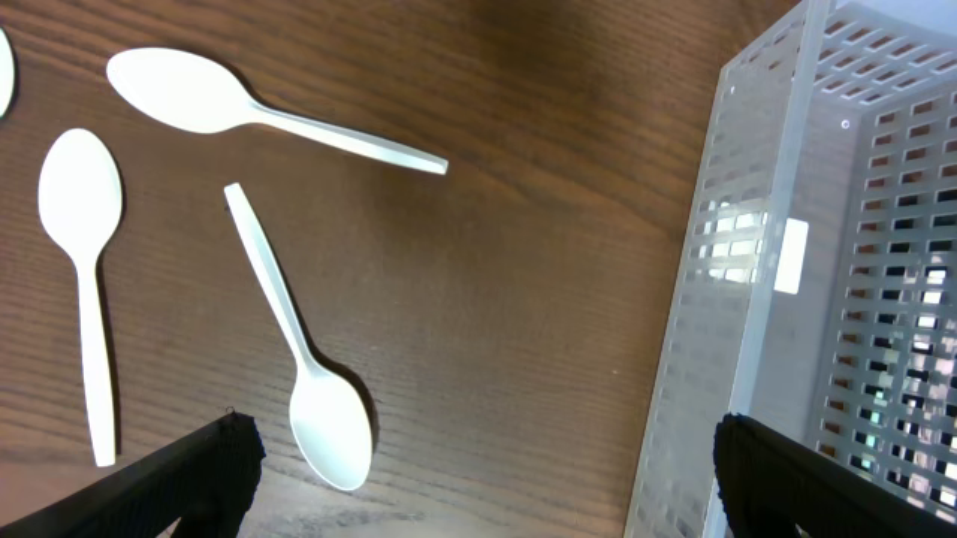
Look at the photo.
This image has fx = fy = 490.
(1) Is the white basket at x=812, y=334 located right or left of the gripper in the camera view?
Solution: Right.
(2) Looking at this image, is the white spoon at x=81, y=189 to the left of the gripper? True or false?
Solution: True.
(3) To get to the white basket at x=812, y=334, what vertical direction in the photo does the white spoon at x=81, y=189 need to move in?
Solution: Down.
